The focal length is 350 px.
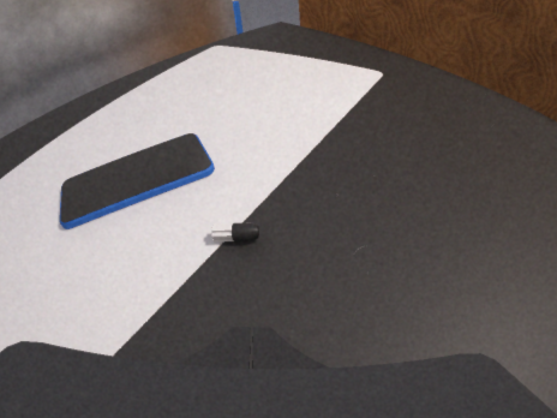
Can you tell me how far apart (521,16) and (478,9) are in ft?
0.23

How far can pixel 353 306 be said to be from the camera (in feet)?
0.69

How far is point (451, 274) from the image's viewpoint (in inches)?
8.59

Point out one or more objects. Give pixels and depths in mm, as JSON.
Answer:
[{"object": "phone", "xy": [133, 179], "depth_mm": 304}, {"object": "plug", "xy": [235, 232], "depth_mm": 245}]

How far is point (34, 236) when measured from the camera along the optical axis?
0.887 feet

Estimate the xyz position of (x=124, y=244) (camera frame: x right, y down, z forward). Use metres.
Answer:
(-0.123, 0.029, 0.259)

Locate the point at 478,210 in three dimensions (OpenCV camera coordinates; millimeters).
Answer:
(165, 3, 256)

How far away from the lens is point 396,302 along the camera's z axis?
209 millimetres

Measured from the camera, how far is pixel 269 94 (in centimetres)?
41.8

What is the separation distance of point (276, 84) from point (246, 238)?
0.871 feet

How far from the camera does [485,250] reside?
0.749 feet

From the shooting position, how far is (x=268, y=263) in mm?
239

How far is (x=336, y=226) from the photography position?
25.9 centimetres

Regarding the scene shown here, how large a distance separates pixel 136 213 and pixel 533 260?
32.7cm

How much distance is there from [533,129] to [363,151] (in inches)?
9.15
